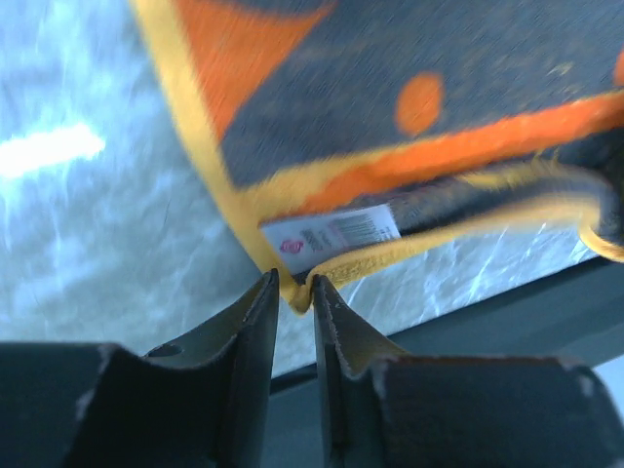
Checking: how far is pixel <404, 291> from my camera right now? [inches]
7.3 in or so.
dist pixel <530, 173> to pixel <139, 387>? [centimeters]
They're about 16.8 cm apart.
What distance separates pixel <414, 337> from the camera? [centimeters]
It's roughly 20.9 cm from the lens.
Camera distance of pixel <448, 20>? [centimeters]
Estimated at 11.9 cm.
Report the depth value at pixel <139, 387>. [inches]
Estimated at 1.8 in.
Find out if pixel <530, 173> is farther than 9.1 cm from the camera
yes
